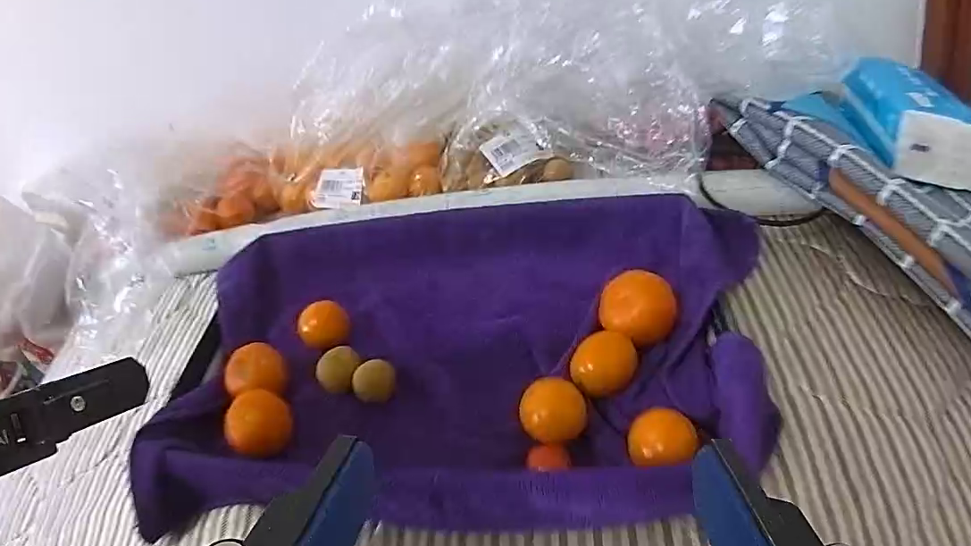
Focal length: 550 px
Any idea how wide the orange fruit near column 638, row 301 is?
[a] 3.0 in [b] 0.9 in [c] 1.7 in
[c]
